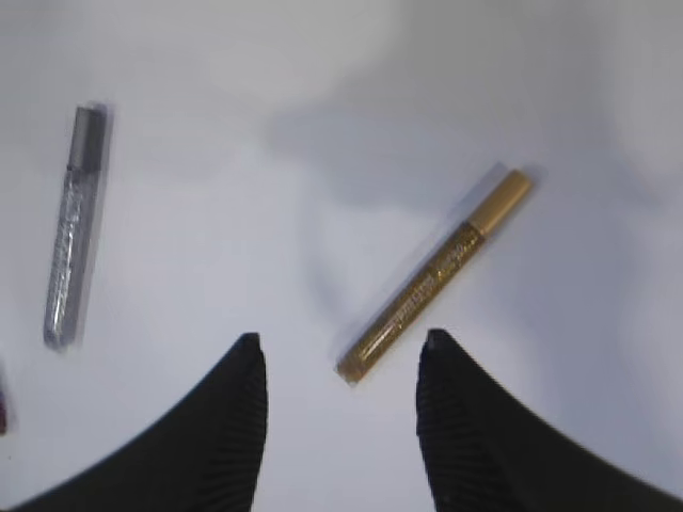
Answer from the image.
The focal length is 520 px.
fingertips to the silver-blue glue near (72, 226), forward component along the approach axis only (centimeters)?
16.0 cm from the fingertips.
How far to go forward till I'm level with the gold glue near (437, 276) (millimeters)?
117 mm from the fingertips.
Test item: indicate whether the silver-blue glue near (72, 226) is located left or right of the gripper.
Left.
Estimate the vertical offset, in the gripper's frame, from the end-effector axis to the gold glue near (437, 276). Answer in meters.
The up/down offset of the gold glue near (437, 276) from the tool axis, in the gripper's frame, is 0.047 m down.
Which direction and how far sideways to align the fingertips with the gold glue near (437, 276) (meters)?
That's 0.049 m right.
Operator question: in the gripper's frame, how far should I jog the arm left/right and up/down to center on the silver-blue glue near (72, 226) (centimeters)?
Move the gripper 13.8 cm left and 3.8 cm down.
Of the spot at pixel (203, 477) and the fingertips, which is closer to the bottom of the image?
The spot at pixel (203, 477) is nearer the bottom of the image than the fingertips.
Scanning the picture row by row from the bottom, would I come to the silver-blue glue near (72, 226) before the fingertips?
No.
